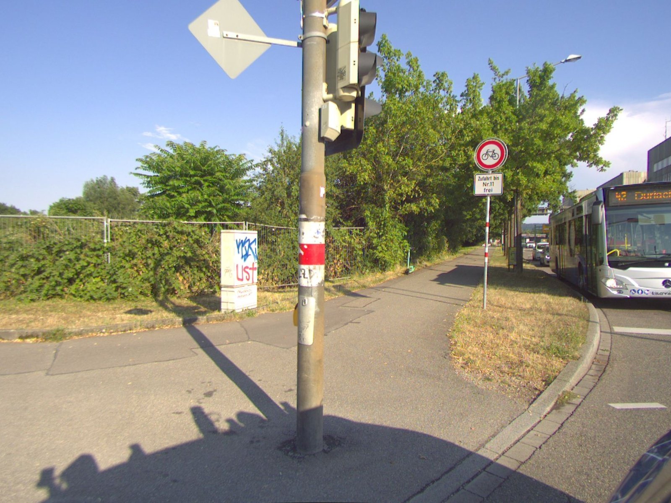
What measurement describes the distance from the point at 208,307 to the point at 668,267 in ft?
33.4

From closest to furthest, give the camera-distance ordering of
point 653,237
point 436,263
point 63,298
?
point 63,298 < point 653,237 < point 436,263

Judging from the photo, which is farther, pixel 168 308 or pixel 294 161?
pixel 294 161

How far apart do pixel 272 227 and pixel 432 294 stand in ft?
16.6

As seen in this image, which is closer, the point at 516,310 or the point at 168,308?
the point at 168,308

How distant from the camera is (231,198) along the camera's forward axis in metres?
12.5

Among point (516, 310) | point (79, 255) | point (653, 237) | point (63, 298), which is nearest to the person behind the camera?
point (516, 310)

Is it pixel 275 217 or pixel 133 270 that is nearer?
pixel 133 270

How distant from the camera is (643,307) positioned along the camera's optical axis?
10.2 m

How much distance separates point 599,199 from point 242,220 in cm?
887

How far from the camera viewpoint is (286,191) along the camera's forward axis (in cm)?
1371

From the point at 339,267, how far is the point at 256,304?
24.7 feet

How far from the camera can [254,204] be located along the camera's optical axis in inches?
465

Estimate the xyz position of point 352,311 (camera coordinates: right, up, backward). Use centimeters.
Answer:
(34, -116, -844)

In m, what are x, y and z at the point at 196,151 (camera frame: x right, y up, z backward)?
(-4.23, 2.92, -12.46)

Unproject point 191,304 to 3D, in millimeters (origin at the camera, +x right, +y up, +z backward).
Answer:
(-3081, -1100, -8830)

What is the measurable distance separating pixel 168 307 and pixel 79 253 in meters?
3.89

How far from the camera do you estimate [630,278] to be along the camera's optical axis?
32.4 ft

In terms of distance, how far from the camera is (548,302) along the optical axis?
31.7 feet

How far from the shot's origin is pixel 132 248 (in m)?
9.94

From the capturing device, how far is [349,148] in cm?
323

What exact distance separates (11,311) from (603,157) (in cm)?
1742

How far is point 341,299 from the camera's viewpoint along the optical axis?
1006 centimetres
